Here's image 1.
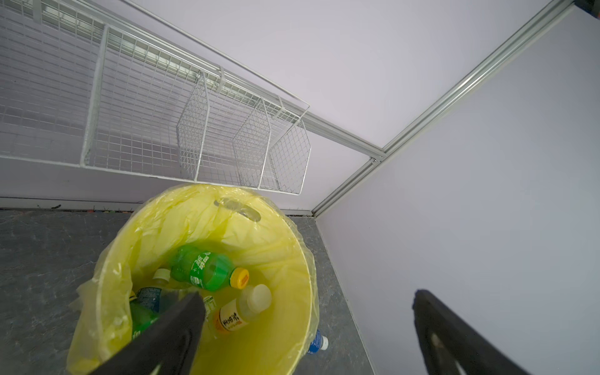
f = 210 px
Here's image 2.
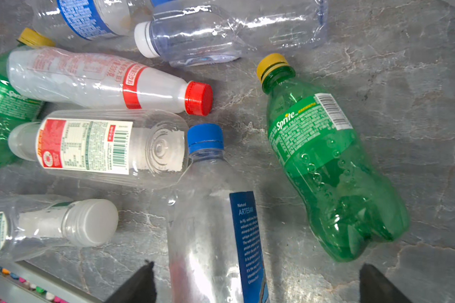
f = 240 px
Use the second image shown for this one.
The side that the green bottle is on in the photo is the right.
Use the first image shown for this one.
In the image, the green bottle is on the left.
